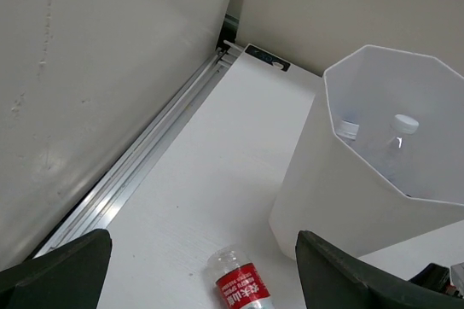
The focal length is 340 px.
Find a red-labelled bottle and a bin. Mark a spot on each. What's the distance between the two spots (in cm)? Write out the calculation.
Red-labelled bottle: at (247, 306), depth ≈ 45.8 cm
Bin: at (348, 205), depth ≈ 35.5 cm
Difference in the image plane ≈ 17.0 cm
Depth difference = 45.8 − 35.5 = 10.3 cm
Distance = √(difference in the image plane² + depth difference²) = √(17.0² + 10.3²) = 19.9 cm
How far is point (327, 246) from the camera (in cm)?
12.0
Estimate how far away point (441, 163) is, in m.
0.44
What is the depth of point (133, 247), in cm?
53.0
